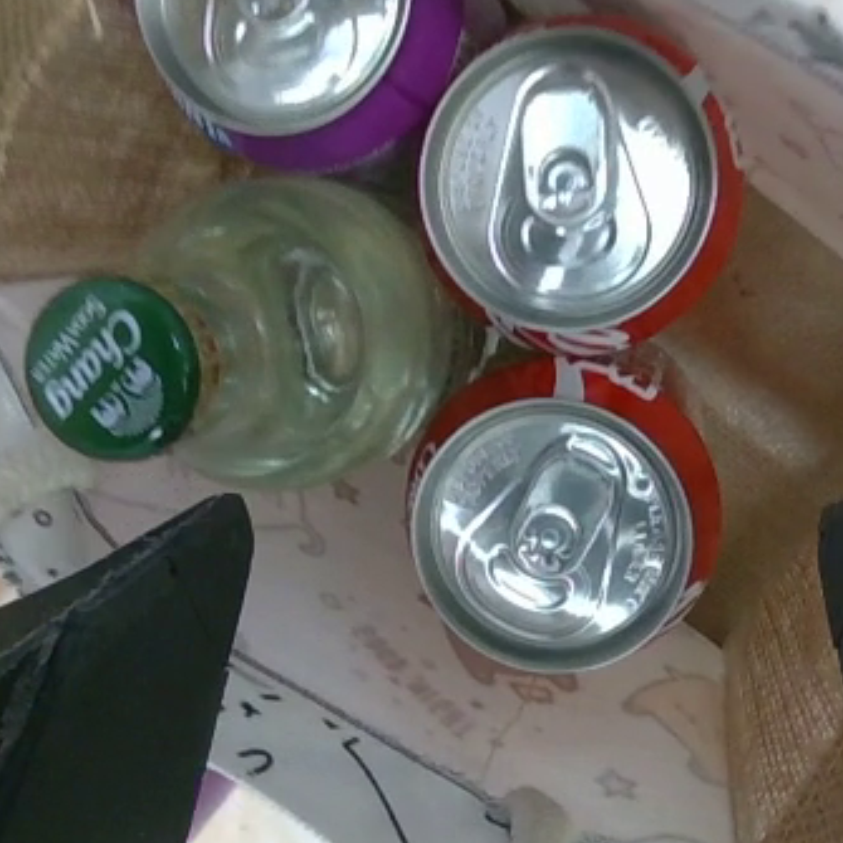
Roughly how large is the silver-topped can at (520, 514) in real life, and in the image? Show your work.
True size ≈ 6.1 cm
Endpoints: (408, 514), (720, 514)
Apparent size = 720 − 408 = 312 px
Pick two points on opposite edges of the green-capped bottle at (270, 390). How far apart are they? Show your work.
True size ≈ 5.5 cm
Endpoints: (161, 227), (329, 478)
Apparent size = √((329 − 161)² + (478 − 227)²) = 302 px
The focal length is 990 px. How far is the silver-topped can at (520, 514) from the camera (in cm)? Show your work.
Depth = focal length × true size ÷ apparent size = 990 × 6.1 ÷ 312 = 19.4 cm
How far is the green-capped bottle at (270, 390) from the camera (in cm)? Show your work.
Depth = focal length × true size ÷ apparent size = 990 × 5.5 ÷ 302 = 18.0 cm
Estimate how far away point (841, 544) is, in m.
0.139
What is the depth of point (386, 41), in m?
0.179
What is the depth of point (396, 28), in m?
0.178
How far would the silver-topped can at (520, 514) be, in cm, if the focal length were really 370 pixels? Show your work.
Depth = focal length × true size ÷ apparent size = 370 × 6.1 ÷ 312 = 7.2 cm
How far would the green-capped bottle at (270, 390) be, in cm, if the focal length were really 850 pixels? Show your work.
Depth = focal length × true size ÷ apparent size = 850 × 5.5 ÷ 302 = 15.5 cm
